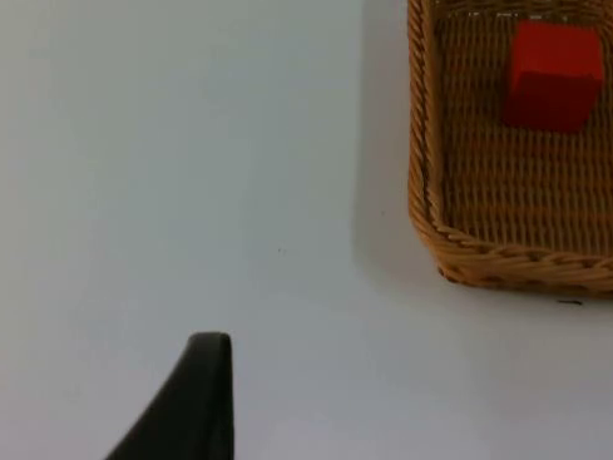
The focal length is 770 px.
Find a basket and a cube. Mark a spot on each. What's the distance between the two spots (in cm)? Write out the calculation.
Basket: at (431, 109), depth ≈ 45.8 cm
Cube: at (554, 75), depth ≈ 47.5 cm
Offset in the image plane ≈ 8.2 cm
Depth offset = 47.5 - 45.8 = 1.7 cm
Total distance = √(offset in the image plane² + depth offset²) = √(8.2² + 1.7²) = 8.4 cm
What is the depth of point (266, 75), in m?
0.572
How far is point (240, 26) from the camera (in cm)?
60.8
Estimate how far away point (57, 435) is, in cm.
39.7
